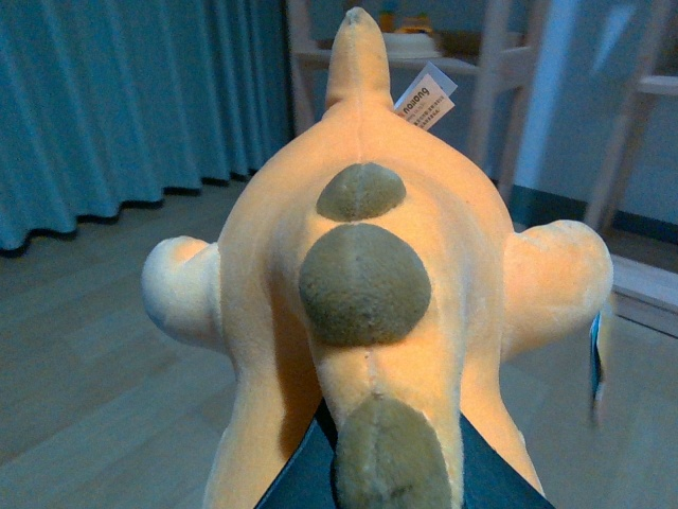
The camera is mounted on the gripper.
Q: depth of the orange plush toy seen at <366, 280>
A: ~0.067m.
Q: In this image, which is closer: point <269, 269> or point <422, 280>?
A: Point <422, 280>.
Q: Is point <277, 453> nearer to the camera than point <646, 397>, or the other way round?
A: Point <277, 453>.
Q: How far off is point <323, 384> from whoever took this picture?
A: ~0.071m.
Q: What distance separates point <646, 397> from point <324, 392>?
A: ~0.929m.
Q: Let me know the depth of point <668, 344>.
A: ~0.872m.
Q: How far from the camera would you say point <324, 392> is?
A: ~0.071m.
